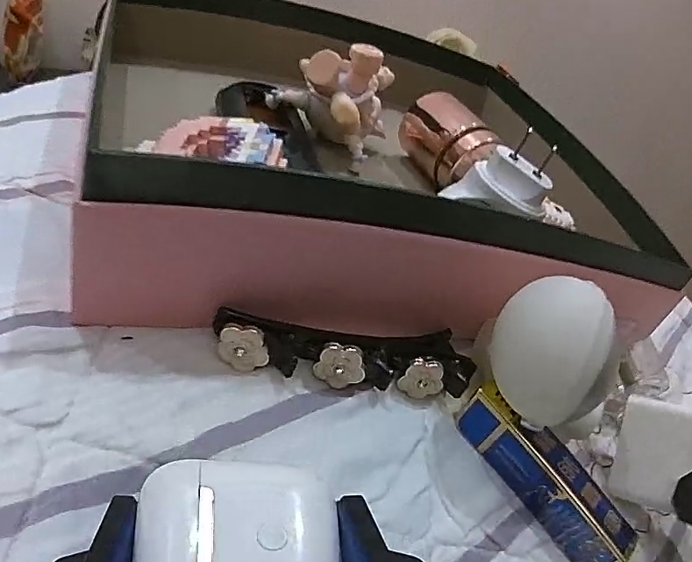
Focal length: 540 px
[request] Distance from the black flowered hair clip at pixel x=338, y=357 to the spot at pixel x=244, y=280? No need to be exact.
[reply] 4 centimetres
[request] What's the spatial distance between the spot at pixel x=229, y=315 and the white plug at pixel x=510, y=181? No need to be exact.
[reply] 13 centimetres
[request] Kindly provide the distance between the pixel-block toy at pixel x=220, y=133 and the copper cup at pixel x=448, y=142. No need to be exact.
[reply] 13 centimetres
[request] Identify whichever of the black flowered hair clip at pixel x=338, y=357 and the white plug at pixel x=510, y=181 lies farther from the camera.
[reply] the white plug
